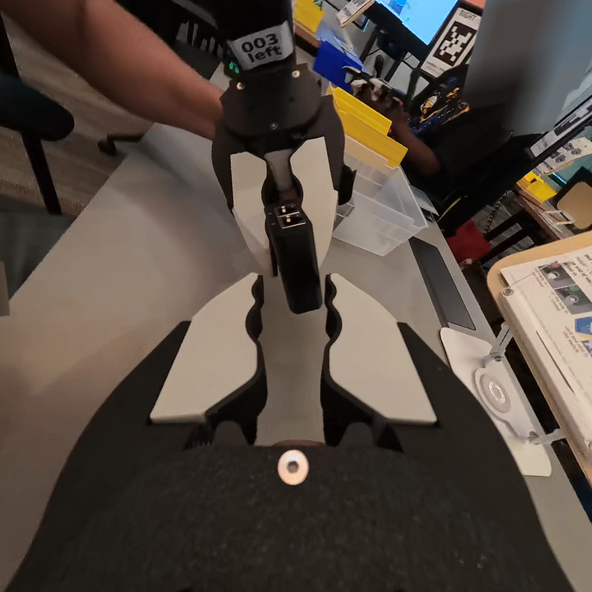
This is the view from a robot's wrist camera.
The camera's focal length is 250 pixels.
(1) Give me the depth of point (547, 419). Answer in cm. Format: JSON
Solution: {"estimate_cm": 153.7}
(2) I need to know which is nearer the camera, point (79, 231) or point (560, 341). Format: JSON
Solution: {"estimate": "point (79, 231)"}
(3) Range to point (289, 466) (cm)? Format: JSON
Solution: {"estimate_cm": 5.2}
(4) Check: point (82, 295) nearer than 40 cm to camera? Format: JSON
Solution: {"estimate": true}
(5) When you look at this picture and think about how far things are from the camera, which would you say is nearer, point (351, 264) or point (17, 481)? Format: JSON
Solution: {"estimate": "point (17, 481)"}
